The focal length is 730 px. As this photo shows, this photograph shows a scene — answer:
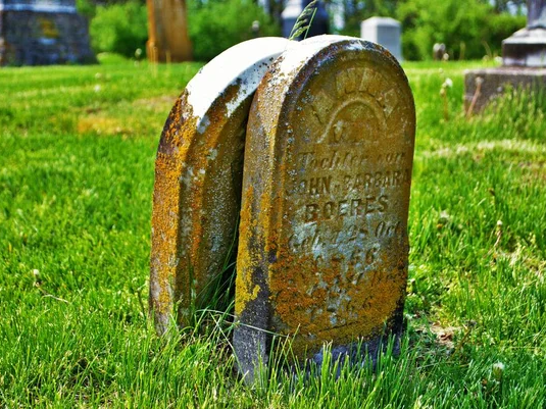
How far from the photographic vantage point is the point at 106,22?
21869 millimetres

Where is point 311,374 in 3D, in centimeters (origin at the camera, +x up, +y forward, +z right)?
(-50, 214, 11)

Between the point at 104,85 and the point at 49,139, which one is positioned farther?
the point at 104,85

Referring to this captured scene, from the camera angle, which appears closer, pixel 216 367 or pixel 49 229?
pixel 216 367

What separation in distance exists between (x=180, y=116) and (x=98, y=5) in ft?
100

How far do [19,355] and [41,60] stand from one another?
1457 centimetres

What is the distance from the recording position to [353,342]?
245 cm

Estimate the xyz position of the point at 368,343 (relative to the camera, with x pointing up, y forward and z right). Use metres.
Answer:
(-0.48, 2.50, 0.33)

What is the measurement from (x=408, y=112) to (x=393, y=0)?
2777 cm

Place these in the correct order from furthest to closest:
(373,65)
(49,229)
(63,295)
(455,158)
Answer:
(455,158) > (49,229) > (63,295) > (373,65)

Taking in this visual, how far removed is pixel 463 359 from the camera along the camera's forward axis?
2495mm

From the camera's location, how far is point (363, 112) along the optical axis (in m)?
2.26

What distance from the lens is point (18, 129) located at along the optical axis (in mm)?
6625

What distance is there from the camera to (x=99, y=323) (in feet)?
8.04

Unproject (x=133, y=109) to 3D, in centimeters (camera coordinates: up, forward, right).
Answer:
(93, 715, -137)

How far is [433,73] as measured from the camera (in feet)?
27.0

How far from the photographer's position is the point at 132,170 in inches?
192

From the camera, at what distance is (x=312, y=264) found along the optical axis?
7.42ft

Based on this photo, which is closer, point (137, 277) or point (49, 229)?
point (137, 277)

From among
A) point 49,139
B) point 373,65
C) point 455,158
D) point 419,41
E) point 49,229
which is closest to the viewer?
point 373,65

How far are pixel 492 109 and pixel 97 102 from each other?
399cm

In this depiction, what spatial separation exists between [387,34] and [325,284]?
536 inches

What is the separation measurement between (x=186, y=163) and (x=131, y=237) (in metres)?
1.44
